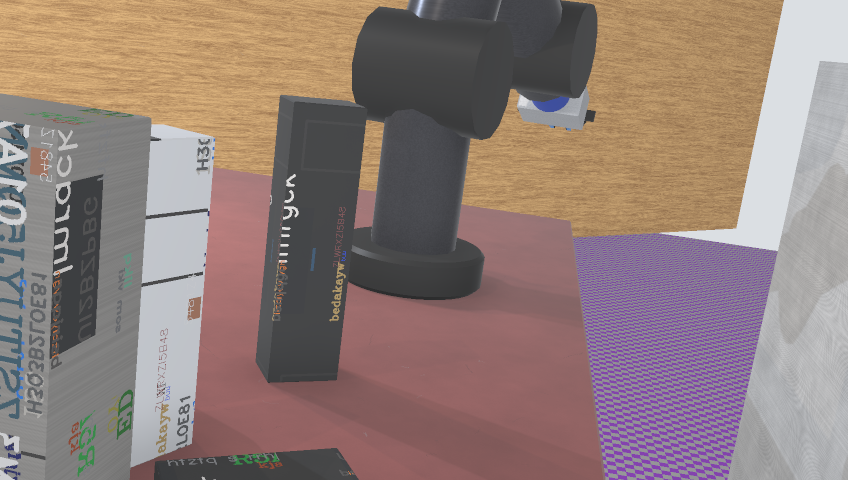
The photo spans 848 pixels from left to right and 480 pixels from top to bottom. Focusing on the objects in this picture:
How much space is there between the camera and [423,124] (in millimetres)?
821

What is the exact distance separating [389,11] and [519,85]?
25.9 centimetres

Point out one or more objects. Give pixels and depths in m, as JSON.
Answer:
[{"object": "box", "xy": [309, 238], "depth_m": 0.591}]

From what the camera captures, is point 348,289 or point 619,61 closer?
point 348,289

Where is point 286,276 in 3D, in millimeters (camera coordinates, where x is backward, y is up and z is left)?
(-592, -23, 87)

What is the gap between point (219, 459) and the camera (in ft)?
1.46

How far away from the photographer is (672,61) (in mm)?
4609

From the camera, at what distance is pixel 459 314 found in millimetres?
804

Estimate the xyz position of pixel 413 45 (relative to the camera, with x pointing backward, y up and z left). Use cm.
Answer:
(-80.3, 16.7, 0.9)

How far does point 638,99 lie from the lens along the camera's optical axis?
178.29 inches

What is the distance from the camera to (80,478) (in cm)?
36.4

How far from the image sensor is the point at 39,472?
1.111 ft

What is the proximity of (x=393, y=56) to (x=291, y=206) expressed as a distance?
10.72 inches

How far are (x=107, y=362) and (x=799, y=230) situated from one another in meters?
1.02

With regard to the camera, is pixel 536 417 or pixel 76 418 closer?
pixel 76 418

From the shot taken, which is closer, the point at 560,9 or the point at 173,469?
the point at 173,469

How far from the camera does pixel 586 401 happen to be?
0.65 meters

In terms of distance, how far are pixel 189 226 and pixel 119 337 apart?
0.349 feet
